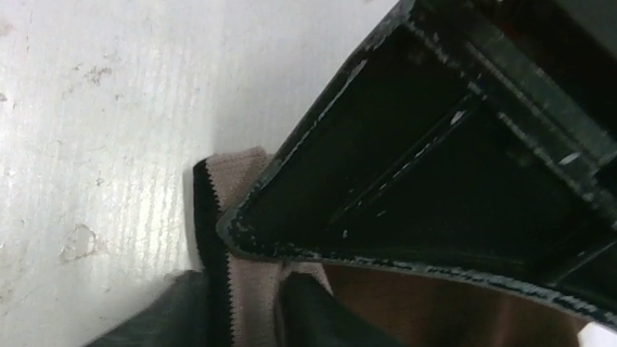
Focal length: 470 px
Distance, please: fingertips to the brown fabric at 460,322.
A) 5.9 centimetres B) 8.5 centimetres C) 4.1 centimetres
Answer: B
